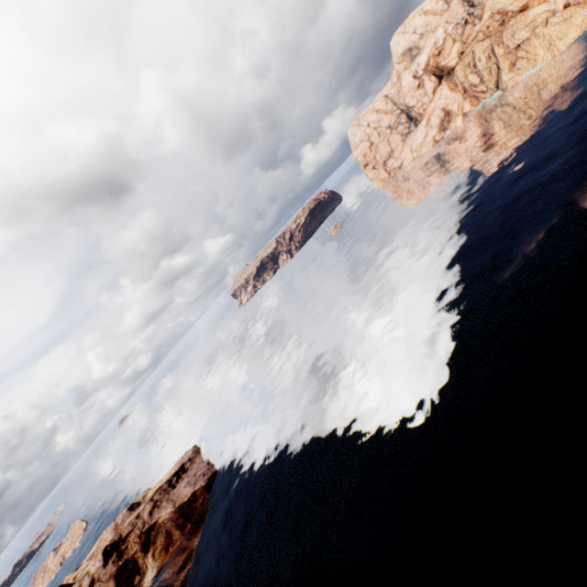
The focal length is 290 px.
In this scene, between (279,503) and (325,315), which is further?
(325,315)

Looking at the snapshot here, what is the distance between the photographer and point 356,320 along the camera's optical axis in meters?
61.9

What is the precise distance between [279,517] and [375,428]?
18.2 metres

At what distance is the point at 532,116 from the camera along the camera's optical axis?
65.4m

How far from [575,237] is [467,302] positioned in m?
13.6

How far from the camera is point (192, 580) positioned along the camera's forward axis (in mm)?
44531

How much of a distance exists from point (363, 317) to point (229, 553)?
44031mm

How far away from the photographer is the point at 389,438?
35.1m

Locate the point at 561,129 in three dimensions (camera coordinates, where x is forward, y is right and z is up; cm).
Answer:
(5278, 4825, 2944)

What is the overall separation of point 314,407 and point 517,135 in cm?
7238

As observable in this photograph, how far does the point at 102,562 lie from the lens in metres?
53.1

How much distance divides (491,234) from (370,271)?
30080mm

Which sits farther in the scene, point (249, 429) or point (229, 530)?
point (249, 429)

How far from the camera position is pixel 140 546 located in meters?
54.2

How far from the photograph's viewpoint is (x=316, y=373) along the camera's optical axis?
59.1m

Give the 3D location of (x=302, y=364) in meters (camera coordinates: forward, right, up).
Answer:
(67.00, 1.99, -16.23)

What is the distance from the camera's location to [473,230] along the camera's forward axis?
51875 mm

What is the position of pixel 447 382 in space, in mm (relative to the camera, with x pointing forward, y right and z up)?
(34344, 17977, -10464)

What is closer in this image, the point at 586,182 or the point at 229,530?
the point at 586,182

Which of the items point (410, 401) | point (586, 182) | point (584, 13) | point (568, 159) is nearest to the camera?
point (410, 401)

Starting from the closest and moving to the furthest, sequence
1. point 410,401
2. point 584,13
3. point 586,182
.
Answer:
point 410,401 → point 586,182 → point 584,13

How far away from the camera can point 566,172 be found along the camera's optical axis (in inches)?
1726

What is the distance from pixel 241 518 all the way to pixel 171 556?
20749mm
